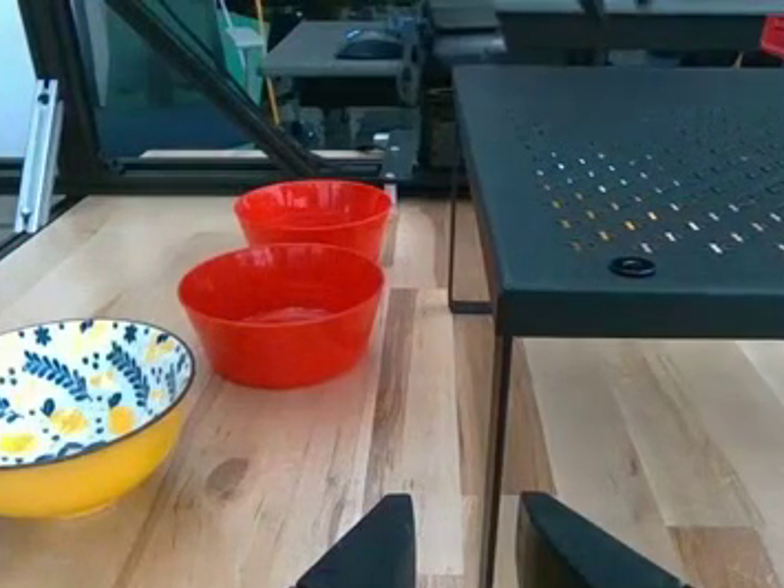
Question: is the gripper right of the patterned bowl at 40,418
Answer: Yes.

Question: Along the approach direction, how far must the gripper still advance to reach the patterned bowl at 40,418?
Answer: About 0.225 metres.

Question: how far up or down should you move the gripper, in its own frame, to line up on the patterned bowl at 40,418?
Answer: 0.074 metres down.

